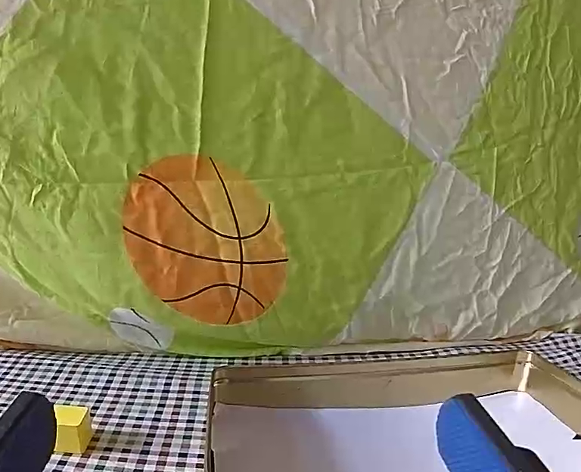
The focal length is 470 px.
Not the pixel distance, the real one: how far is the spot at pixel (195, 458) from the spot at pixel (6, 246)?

27.6 centimeters

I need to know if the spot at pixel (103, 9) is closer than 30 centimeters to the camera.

no

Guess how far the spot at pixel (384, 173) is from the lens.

45.2 centimeters

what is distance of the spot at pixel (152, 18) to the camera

38.6 centimeters

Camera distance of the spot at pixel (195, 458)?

29.4 centimeters

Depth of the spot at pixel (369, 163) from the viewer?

44.7 centimeters

